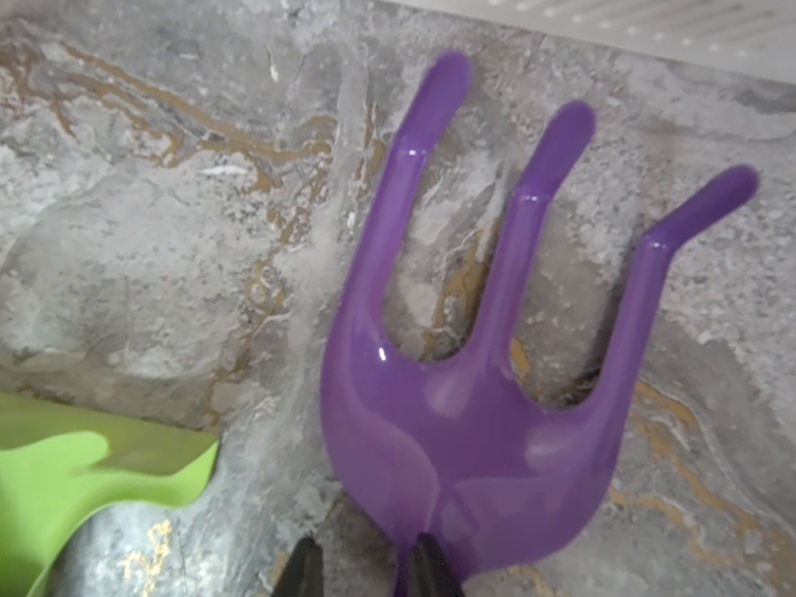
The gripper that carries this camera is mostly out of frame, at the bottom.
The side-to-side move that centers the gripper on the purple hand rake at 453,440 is 0.7 inches to the right.
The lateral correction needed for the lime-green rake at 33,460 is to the left.
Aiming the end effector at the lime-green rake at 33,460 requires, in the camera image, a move up.
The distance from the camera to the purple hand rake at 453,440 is 3.9 inches.
